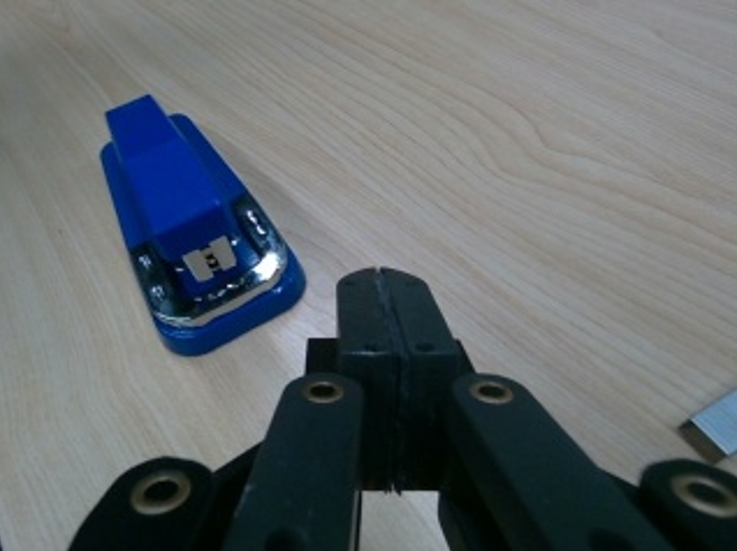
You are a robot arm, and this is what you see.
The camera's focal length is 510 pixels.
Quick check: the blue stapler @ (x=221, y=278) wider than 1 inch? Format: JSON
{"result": true}
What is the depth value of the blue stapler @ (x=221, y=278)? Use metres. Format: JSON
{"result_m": 0.176}
